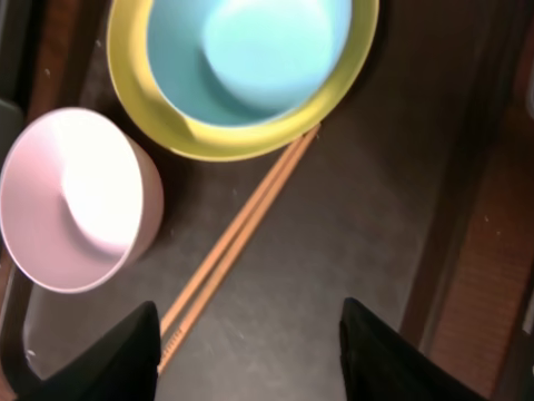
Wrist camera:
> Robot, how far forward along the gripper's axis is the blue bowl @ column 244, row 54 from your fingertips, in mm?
approximately 190 millimetres
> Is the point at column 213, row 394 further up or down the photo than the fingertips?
down
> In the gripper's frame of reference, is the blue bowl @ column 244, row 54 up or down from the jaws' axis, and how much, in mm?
up 59 millimetres
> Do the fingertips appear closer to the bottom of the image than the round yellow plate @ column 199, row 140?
yes
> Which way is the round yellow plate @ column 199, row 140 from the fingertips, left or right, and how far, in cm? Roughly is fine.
left 3 centimetres
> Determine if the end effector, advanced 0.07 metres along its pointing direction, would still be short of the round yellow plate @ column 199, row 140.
yes
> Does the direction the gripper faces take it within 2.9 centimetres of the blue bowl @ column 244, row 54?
no
